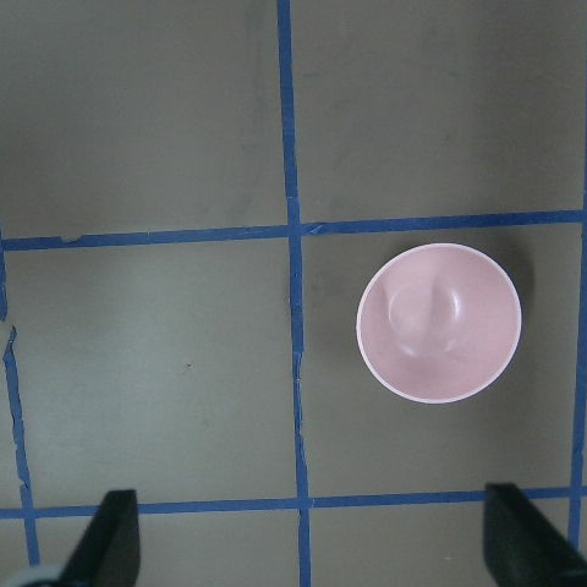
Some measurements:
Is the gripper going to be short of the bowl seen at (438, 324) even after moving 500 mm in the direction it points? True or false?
false
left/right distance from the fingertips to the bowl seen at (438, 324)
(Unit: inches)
5.0 in right
